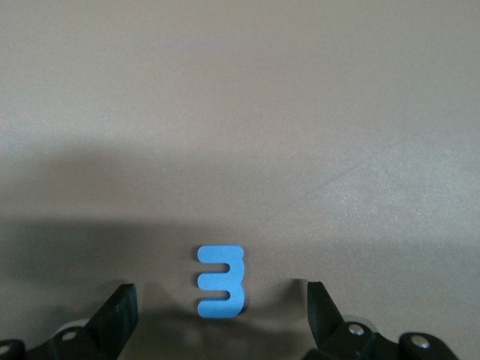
Lateral offset, tool tip to the blue letter located at column 212, row 307, in mm? Digits only. Positive means right.

-5

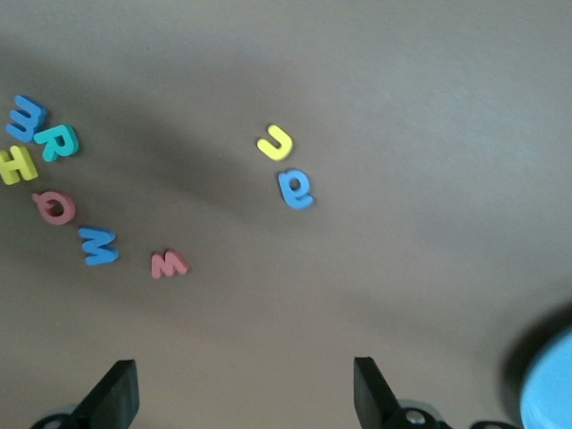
Lateral offset, tool tip to the blue letter located at column 299, row 198, in mm? Digits only. Count right as positive.

37

